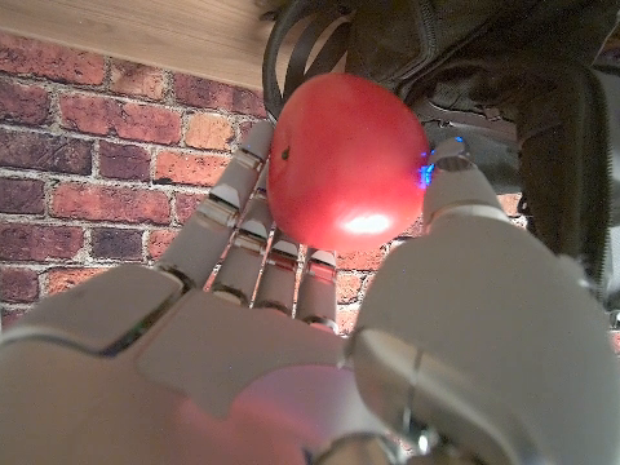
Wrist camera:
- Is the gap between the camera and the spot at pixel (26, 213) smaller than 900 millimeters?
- Yes
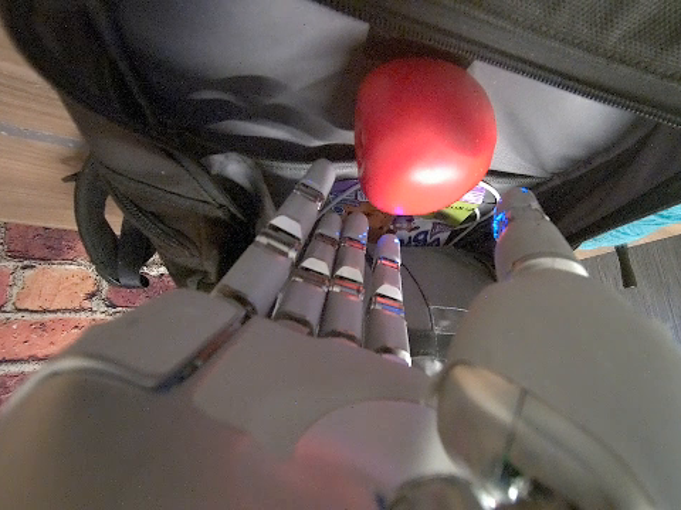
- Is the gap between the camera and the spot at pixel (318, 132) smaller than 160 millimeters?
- No
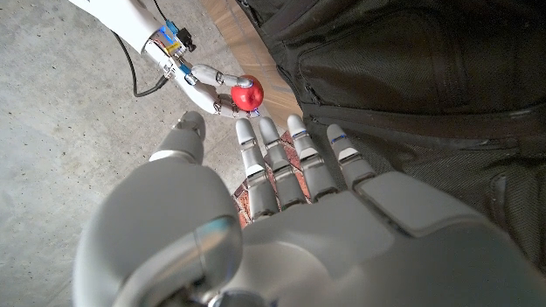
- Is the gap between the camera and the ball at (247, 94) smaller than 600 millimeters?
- Yes
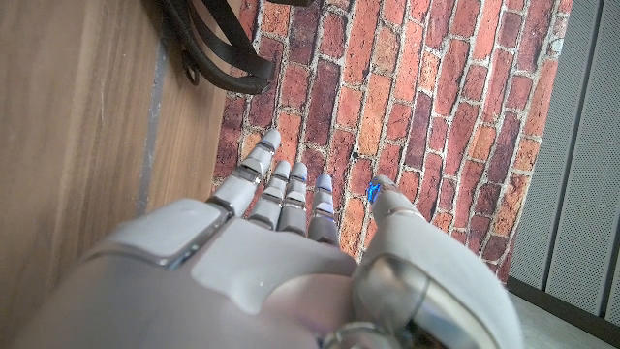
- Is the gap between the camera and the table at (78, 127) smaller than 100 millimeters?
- No
